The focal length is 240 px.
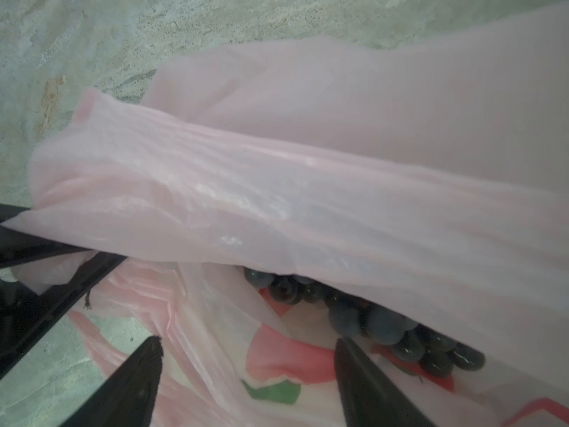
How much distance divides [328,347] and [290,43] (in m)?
0.203

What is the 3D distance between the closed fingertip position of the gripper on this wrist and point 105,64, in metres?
0.249

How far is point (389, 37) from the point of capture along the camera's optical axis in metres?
0.198

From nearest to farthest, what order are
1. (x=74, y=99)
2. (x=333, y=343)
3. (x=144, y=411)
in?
1. (x=144, y=411)
2. (x=333, y=343)
3. (x=74, y=99)

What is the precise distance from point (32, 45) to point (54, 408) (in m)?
0.306

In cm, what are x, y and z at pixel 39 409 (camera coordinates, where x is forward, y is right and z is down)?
(16.8, -20.1, 15.2)

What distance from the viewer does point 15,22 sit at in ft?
0.639

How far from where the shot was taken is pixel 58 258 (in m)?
0.088

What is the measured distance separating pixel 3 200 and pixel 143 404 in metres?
0.247

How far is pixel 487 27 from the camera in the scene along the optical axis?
0.196 meters

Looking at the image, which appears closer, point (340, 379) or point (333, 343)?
point (340, 379)

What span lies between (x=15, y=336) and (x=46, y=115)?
0.200 metres

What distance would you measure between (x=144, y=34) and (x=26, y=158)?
15.1cm

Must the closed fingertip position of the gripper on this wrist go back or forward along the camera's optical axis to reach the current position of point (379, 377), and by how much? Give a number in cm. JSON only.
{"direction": "back", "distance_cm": 1.9}

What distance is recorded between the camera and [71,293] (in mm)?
98

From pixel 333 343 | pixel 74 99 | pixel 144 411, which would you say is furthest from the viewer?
pixel 74 99

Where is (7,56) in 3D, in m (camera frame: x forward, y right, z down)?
(0.192, -0.266, -0.144)

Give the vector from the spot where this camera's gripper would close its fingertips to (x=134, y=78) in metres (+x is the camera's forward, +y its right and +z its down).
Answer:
(0.099, -0.115, -0.162)

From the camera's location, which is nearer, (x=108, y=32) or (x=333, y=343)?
(x=333, y=343)

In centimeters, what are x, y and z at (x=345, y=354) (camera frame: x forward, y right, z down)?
(8.6, 2.0, 4.5)

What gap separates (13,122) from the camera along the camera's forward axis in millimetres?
187

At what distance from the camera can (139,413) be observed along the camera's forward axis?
0.070 metres

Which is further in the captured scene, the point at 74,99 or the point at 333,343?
the point at 74,99

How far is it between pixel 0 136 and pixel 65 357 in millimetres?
200

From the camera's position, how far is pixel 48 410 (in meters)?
0.168

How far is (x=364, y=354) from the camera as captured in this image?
8.3 cm

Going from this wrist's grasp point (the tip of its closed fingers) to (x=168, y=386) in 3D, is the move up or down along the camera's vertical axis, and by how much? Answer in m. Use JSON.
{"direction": "down", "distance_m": 0.052}
